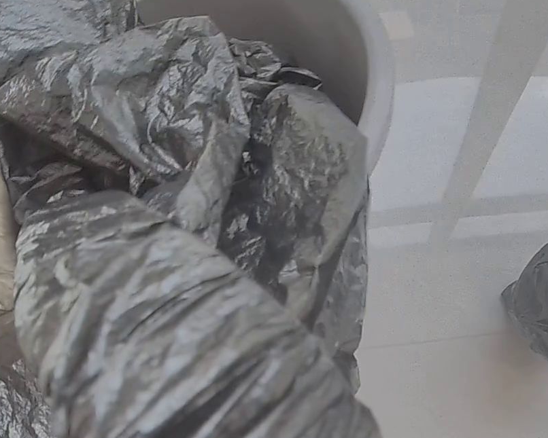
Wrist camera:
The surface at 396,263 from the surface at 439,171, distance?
From the surface at 396,263 to the surface at 439,171 it is 0.115 m.

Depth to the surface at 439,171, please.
The range from the camera to the surface at 439,171 is 0.369 m.

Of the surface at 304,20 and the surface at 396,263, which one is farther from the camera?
As for the surface at 396,263 and the surface at 304,20, the farther away is the surface at 396,263.

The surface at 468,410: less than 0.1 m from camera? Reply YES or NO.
NO

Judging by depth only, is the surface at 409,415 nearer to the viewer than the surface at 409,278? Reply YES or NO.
YES

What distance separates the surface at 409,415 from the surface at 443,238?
The distance separating the surface at 409,415 and the surface at 443,238 is roughly 0.185 m.

